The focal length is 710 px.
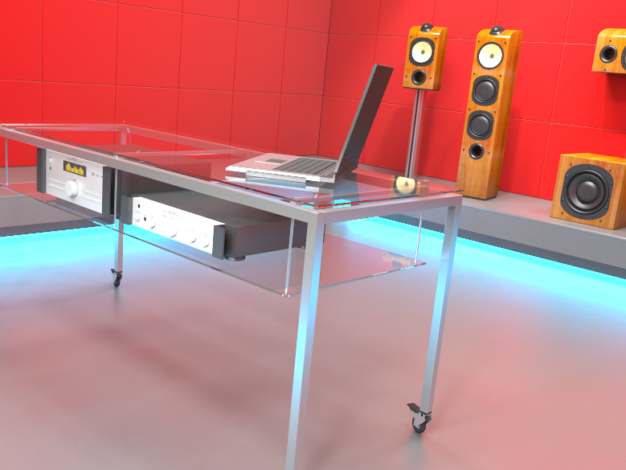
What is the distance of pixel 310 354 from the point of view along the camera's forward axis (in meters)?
1.50

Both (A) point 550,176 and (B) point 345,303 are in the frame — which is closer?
(B) point 345,303

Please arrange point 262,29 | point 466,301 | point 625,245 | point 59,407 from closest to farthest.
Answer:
point 59,407 < point 466,301 < point 625,245 < point 262,29

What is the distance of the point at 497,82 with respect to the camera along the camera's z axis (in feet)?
14.3

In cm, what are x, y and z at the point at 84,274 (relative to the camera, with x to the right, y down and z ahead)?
(-100, 17, 310)

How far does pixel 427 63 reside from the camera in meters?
4.67

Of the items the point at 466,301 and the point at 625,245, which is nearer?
the point at 466,301

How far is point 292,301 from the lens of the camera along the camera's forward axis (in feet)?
9.85

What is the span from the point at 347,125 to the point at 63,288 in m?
3.43

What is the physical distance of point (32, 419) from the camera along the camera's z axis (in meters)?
1.84

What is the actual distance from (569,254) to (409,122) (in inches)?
76.1

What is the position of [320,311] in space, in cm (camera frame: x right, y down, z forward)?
(3, 31, 292)

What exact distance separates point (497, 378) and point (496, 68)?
2.48 metres

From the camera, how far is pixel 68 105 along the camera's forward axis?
433cm

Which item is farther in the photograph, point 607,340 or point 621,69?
point 621,69

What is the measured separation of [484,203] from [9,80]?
2.89 m

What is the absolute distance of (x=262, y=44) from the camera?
5382 mm

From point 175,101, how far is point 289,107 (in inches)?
44.6

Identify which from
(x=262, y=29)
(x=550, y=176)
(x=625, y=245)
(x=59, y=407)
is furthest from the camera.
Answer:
(x=262, y=29)

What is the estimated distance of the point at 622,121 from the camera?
4410 millimetres

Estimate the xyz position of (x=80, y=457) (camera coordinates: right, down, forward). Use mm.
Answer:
(-560, 536, 1694)

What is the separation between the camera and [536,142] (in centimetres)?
479

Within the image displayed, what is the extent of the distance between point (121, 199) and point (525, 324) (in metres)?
1.82
